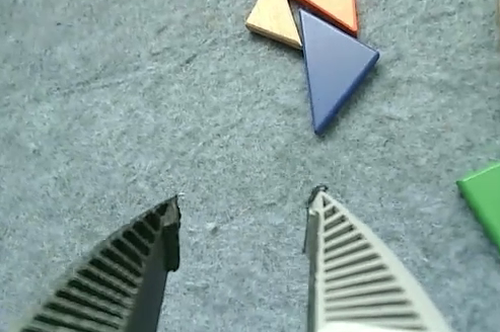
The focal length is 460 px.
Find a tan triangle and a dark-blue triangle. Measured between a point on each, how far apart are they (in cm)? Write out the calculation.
Tan triangle: pixel (269, 20), depth ~ 23.4 cm
Dark-blue triangle: pixel (339, 61), depth ~ 21.9 cm
Difference in the image plane ~ 3.9 cm
Depth difference = 23.4 - 21.9 = 1.5 cm
Total distance = sqrt(difference in the image plane**2 + depth difference**2) = sqrt(3.9**2 + 1.5**2) = 4.2 cm
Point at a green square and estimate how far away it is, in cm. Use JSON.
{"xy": [494, 192], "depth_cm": 18.3}
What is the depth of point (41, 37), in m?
0.298
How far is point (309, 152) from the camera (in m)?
0.221
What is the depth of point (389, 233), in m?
0.201
